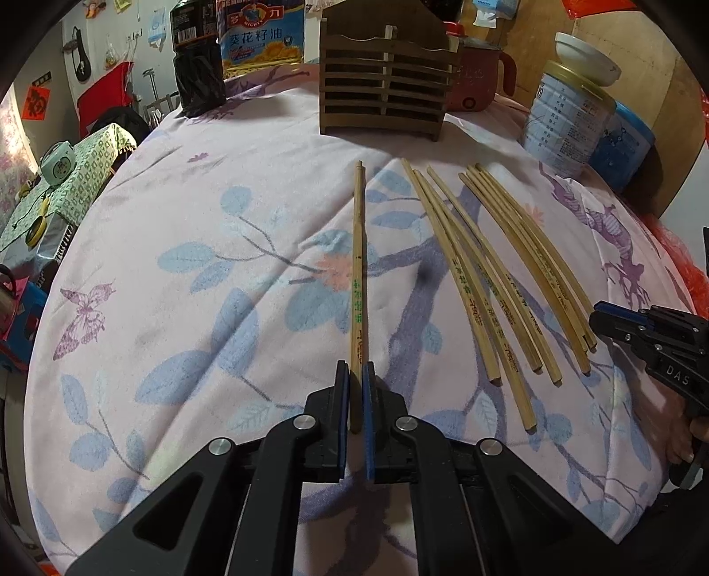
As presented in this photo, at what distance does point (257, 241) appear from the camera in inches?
6.64

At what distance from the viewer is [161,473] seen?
8.8 cm

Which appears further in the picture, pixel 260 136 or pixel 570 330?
pixel 260 136

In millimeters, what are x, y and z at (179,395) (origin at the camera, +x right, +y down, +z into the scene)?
(-91, 48, 112)

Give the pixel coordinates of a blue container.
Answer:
(621,142)

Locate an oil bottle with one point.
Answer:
[262, 35]

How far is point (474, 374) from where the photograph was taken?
13.4 cm

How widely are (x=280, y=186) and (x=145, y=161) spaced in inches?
8.28

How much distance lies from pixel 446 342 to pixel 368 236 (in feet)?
0.280

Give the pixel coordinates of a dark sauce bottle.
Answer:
(197, 58)

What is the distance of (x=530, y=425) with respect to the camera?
11.6cm

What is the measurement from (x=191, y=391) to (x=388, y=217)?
16.9 centimetres

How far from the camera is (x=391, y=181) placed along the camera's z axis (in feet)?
0.711

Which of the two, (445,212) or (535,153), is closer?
(445,212)

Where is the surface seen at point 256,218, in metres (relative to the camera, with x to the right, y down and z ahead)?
(-0.072, -0.060, 0.180)

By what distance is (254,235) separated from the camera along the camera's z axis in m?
0.171

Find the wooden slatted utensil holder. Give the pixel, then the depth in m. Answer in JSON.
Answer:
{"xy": [384, 95], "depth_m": 0.226}

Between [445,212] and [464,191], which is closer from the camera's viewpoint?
[445,212]

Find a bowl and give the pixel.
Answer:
[584,58]

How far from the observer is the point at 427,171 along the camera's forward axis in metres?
0.233

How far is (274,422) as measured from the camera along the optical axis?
0.113 meters

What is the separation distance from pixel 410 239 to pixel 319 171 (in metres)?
0.106
